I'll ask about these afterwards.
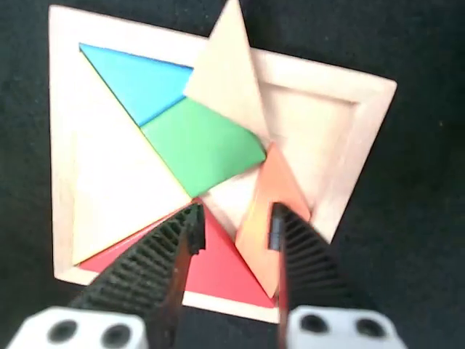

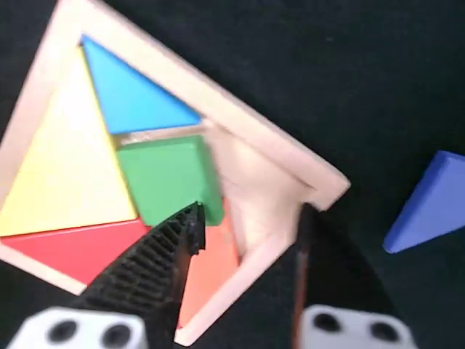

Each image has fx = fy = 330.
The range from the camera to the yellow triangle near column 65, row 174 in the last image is one hundred thirty-nine millimetres.
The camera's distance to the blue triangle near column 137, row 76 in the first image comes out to one hundred twenty-four millimetres.
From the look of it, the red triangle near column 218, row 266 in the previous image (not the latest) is one hundred fifty-eight millimetres from the camera.
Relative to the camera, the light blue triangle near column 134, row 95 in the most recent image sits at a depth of one hundred twenty-two millimetres.
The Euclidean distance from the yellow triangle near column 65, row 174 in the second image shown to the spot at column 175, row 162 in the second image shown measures forty-nine millimetres.
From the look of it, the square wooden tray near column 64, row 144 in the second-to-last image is one hundred forty millimetres from the camera.
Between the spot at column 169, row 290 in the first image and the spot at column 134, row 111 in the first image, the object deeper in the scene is the spot at column 134, row 111 in the first image.
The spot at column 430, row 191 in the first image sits one hundred thirty-nine millimetres from the camera.
